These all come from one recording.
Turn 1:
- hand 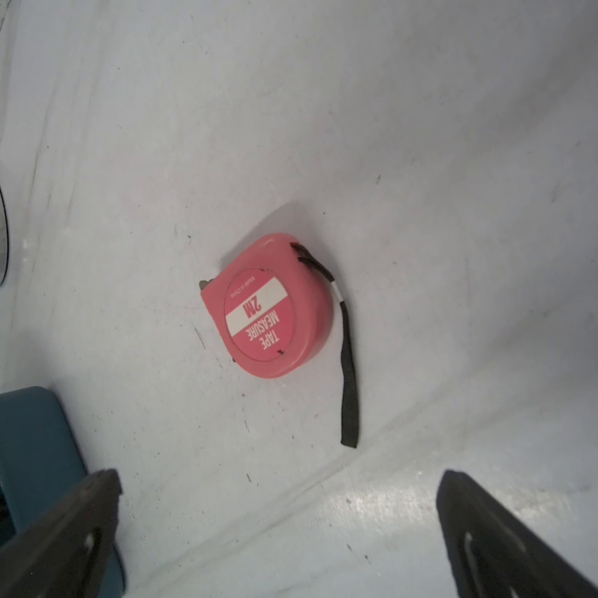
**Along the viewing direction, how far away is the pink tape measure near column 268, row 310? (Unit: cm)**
15.3 centimeters

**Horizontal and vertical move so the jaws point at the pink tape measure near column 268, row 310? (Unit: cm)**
left by 0.6 centimeters, up by 1.5 centimeters

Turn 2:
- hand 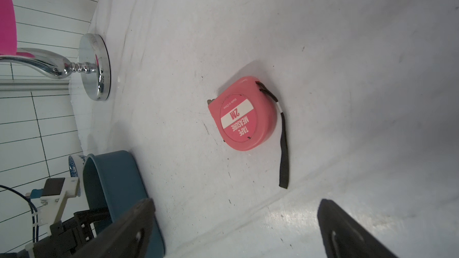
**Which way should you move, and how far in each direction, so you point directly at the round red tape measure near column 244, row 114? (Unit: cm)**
right by 0.6 centimeters, up by 1.7 centimeters

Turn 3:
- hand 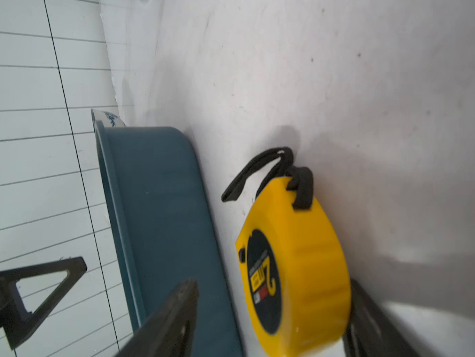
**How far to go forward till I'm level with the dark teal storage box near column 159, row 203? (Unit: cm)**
7.2 centimeters

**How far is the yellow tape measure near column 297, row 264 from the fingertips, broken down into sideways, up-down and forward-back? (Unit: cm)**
right by 0.9 centimeters, up by 2.4 centimeters, back by 0.8 centimeters

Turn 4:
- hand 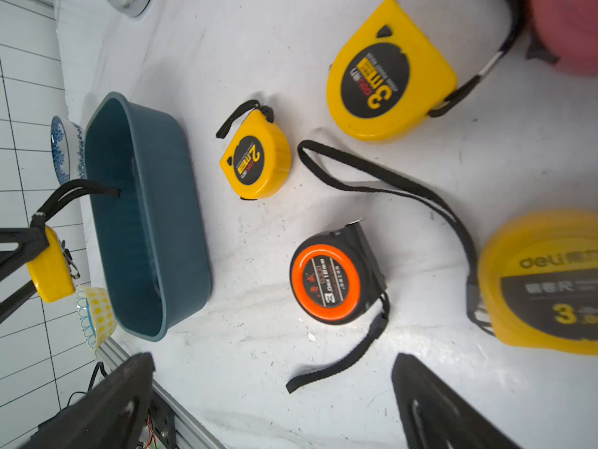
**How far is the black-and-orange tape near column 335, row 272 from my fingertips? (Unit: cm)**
7.2 centimeters

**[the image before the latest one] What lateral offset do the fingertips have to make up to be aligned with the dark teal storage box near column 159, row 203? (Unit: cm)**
left by 7.8 centimeters

